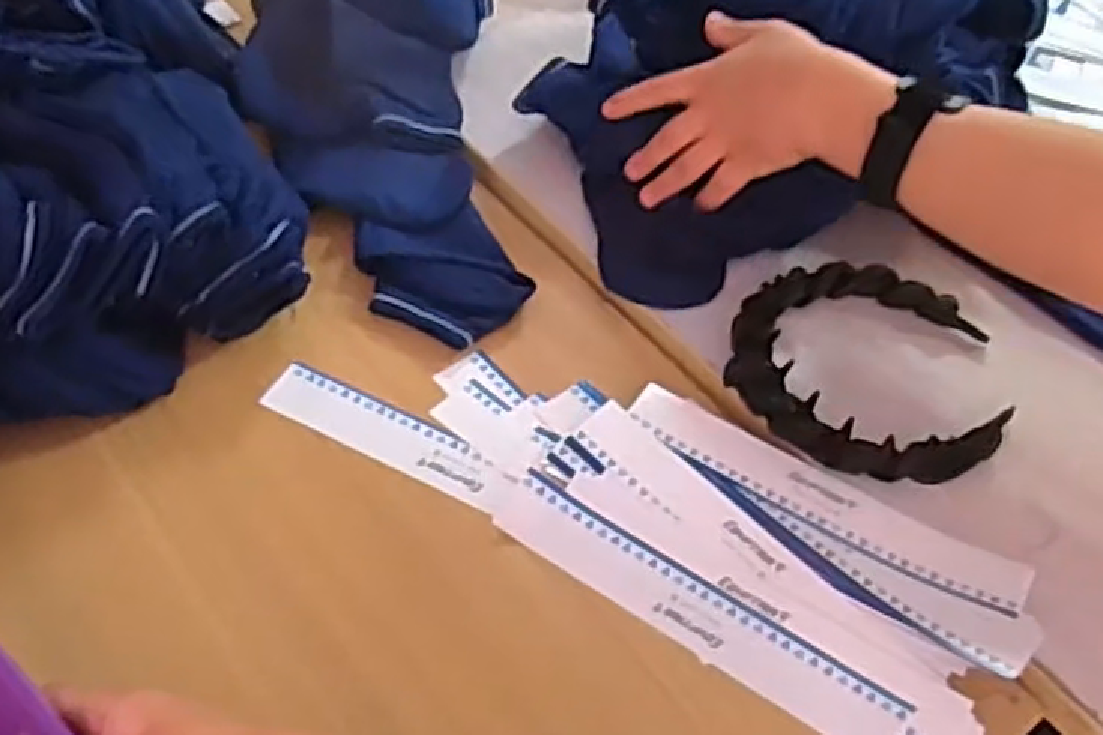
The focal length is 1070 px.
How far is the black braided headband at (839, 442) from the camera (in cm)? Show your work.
Opposite edges: (742, 405), (1009, 407)
True size ≈ 14.8 cm
Apparent size = sqrt((1009 - 742)^2 + (407 - 405)^2) = 267 px
Distance = focal length * true size / apparent size = 1070 * 14.8 / 267 = 59.3 cm
